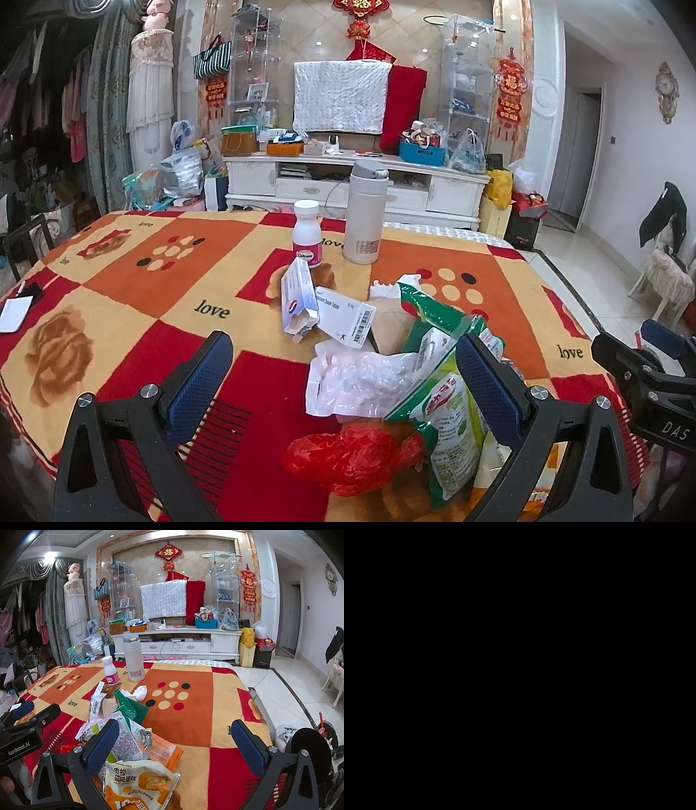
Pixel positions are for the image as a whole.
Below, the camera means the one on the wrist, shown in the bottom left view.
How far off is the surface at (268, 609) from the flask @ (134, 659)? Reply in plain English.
I'd say 2.30 m.

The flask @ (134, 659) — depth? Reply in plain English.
Roughly 0.45 m from the viewpoint.

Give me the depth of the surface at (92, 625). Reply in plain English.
About 1.97 m from the camera.

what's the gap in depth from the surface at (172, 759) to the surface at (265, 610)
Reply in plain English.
Just about 1.31 m.

